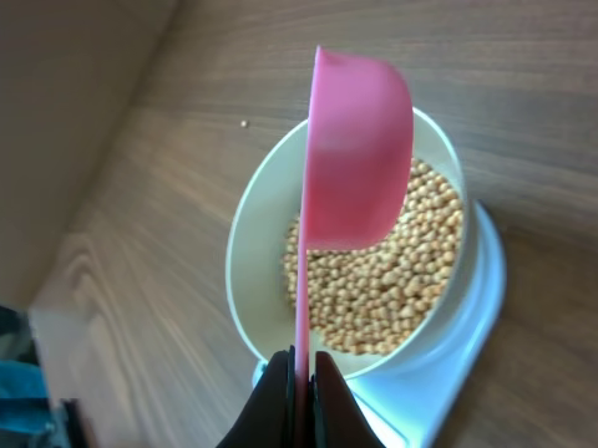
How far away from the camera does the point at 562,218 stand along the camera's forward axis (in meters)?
0.24

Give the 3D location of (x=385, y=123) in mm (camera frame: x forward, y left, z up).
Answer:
(121, -26, 30)

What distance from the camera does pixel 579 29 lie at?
0.27 metres

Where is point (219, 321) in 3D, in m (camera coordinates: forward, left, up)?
(0.431, 0.084, -0.104)

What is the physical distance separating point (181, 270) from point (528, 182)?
402mm

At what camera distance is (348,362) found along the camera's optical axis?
23.9 centimetres

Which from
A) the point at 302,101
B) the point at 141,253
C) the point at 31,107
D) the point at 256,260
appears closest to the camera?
the point at 256,260

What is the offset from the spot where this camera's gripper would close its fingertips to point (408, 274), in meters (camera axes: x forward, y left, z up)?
(0.146, -0.064, 0.005)

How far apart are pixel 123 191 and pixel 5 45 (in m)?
0.34

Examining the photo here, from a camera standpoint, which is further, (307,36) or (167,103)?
(167,103)

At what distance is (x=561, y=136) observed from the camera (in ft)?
0.85

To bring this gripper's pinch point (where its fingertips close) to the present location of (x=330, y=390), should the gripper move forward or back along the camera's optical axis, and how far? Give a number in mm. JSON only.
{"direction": "back", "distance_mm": 23}

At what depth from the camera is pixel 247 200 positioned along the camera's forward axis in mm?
294

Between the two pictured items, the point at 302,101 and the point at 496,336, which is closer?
the point at 496,336

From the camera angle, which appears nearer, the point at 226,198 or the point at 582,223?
the point at 582,223

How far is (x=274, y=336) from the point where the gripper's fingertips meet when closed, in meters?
0.17

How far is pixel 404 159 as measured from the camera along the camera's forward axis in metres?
0.12

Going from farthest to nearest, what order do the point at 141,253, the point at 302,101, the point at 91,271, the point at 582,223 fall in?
the point at 91,271, the point at 141,253, the point at 302,101, the point at 582,223

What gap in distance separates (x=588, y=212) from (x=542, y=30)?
14.6 cm

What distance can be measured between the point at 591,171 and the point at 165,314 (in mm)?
461

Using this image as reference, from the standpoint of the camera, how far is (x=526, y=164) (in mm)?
268

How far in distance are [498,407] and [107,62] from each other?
89.9 cm

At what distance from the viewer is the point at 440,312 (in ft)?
0.59

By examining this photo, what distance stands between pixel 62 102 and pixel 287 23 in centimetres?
53.5

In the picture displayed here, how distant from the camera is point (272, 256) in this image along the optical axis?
301 mm

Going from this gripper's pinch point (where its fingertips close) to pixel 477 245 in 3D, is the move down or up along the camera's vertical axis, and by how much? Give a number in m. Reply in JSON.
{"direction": "up", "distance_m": 0.023}

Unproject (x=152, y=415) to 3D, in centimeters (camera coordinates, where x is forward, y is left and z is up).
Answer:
(46.1, 16.7, -21.9)
